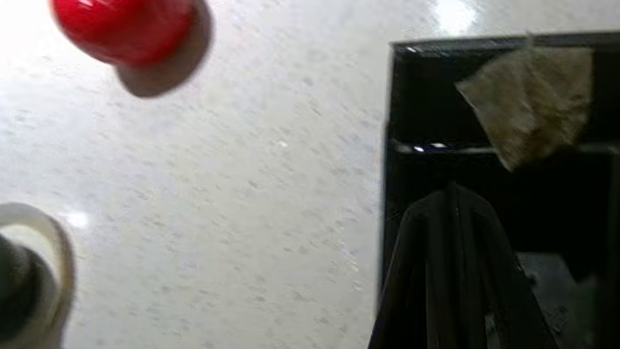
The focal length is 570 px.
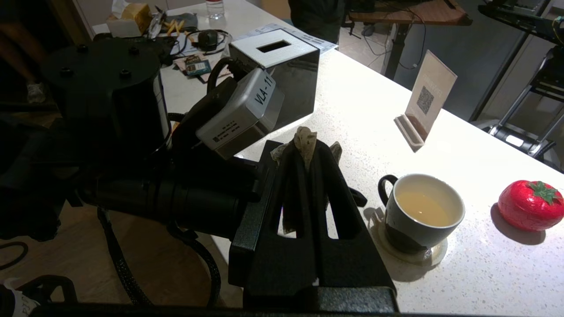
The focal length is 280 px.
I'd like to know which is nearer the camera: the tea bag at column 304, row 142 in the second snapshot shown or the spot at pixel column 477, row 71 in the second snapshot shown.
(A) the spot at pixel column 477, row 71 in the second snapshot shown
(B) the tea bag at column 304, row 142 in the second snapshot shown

B

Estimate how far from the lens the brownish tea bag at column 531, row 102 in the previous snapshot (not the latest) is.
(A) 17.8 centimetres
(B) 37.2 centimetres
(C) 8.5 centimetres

A

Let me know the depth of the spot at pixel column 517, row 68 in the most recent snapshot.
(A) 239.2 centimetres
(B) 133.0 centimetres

B

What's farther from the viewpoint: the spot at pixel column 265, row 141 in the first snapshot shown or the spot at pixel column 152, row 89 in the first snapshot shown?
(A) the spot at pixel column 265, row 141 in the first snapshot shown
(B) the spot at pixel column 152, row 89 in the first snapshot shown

B

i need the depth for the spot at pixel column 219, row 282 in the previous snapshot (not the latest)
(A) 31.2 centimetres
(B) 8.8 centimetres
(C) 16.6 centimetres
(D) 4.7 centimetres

A

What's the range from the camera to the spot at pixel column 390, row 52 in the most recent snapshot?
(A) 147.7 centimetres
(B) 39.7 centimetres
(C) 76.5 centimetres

A

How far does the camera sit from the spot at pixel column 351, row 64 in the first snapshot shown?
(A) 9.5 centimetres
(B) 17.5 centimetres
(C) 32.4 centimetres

C

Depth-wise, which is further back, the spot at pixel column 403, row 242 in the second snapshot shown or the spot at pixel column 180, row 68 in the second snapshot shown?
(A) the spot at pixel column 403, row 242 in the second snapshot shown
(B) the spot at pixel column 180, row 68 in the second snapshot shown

B

